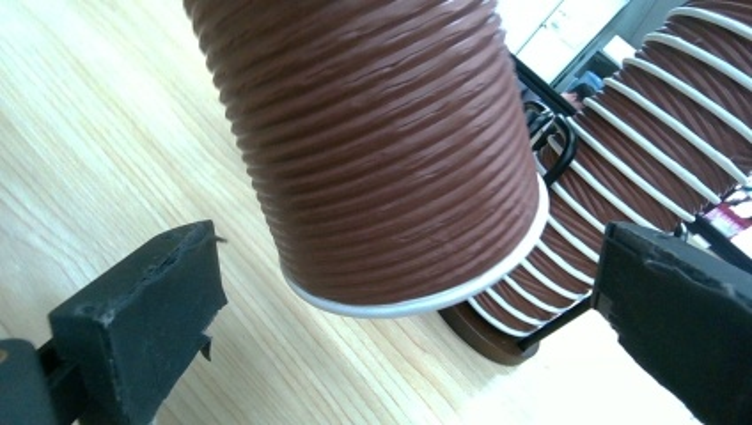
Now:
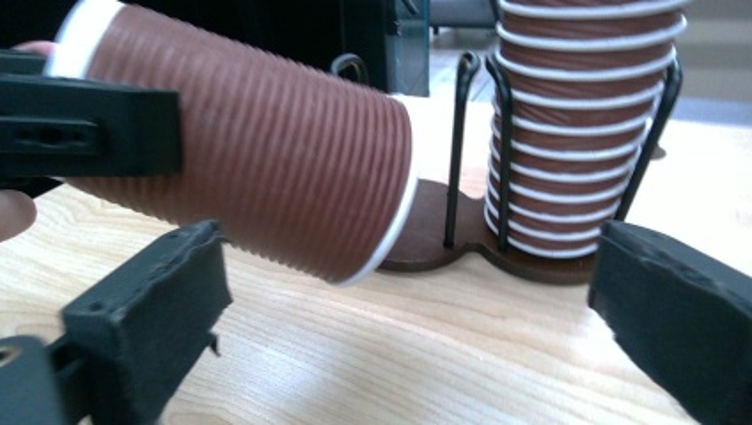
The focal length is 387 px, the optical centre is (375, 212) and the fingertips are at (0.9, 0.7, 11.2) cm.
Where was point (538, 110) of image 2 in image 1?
[581, 187]
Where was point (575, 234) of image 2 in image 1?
[521, 314]
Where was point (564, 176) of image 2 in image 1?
[559, 257]
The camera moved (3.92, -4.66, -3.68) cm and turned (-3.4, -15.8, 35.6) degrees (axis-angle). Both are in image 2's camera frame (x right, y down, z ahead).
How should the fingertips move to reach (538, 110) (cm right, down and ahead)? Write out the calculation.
Match in image 1: (581, 187)
Lens distortion: small
Without the rotation = (581, 187) rotated by (3.4, 15.8, -35.6) degrees = (665, -20)
Disparity in y = -20 - 110 = -130 px
Pixels from centre = -20 - 212 = -232 px
Depth = (focal length * move down - pixels from centre * move ahead) / disparity = (387 * (-4.66) - (-232) * (-3.68)) / (-130) = (-1803.42 - 853.76) / (-130) = -2657.18 / (-130) = 20.4 cm
Right of the camera = (x - centre x) * depth / focal length = (538 - 375) * 20.4 / 387 = 8.6 cm
Down from the camera = (y - centre y) * depth / focal length = (110 - 212) * 20.4 / 387 = -5.4 cm
From the fingertips = (right, down, depth) - fingertips = (8.6, -5.4, 20.4) - (0.9, 0.7, 11.2) = (7.7, -6.1, 9.2) cm
If I closed now, would that point be between the fingertips? no
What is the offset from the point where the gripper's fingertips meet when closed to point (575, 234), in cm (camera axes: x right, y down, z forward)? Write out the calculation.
Match in image 1: (521, 314)
Lens distortion: small
Without the rotation = (521, 314) rotated by (3.4, 15.8, -35.6) degrees = (686, 150)
Disparity in x = 686 - 575 = 111 px
Pixels from centre = 686 - 375 = 311 px
Depth = (focal length * move right - pixels from centre * move ahead) / disparity = (387 * 3.92 - 311 * (-3.68)) / 111 = (1517.04 - (-1144.48)) / 111 = 2661.52 / 111 = 24.0 cm
Right of the camera = (x - centre x) * depth / focal length = (575 - 375) * 24.0 / 387 = 12.4 cm
Down from the camera = (y - centre y) * depth / focal length = (234 - 212) * 24.0 / 387 = 1.4 cm
From the fingertips = (right, down, depth) - fingertips = (12.4, 1.4, 24.0) - (0.9, 0.7, 11.2) = (11.5, 0.7, 12.8) cm
If I closed now, would that point be between the fingertips? no
